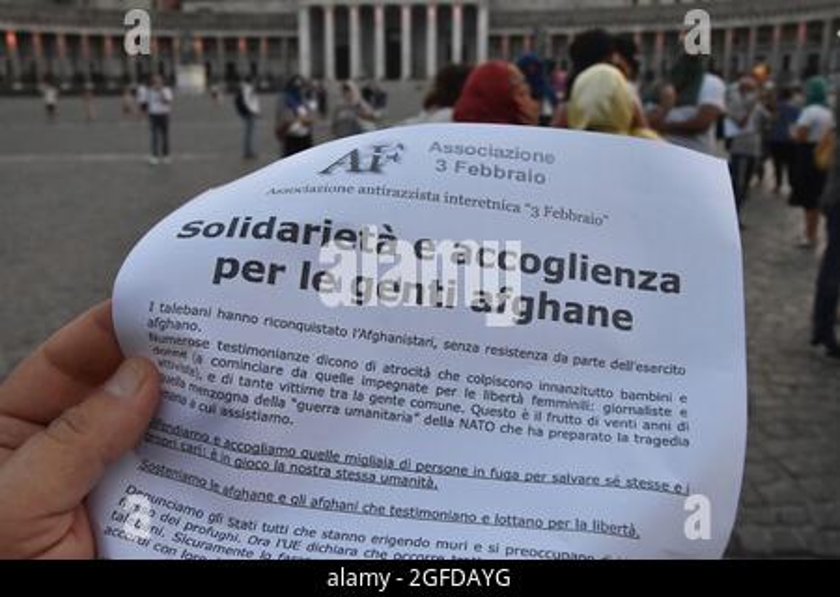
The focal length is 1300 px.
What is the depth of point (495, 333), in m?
2.715
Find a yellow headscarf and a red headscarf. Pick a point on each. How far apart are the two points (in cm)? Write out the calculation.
Yellow headscarf: at (603, 103), depth ≈ 455.2 cm
Red headscarf: at (490, 96), depth ≈ 493.9 cm
Gap in the image plane ≈ 38.7 cm
Depth gap = 493.9 - 455.2 = 38.7 cm
Distance = √(gap in the image plane² + depth gap²) = √(38.7² + 38.7²) = 54.7 cm
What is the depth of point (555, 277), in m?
2.732
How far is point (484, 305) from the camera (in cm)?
271.9
